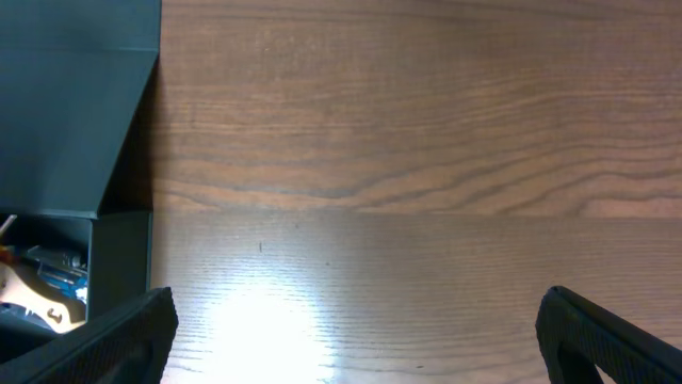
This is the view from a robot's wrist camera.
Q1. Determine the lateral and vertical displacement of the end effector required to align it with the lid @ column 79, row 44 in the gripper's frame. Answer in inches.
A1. 10.9 inches left; 2.4 inches up.

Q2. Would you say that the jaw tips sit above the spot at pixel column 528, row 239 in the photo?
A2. No.

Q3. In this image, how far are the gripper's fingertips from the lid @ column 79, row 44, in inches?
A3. Approximately 16.8 inches.

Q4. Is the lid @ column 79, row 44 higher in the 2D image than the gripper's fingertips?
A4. Yes.

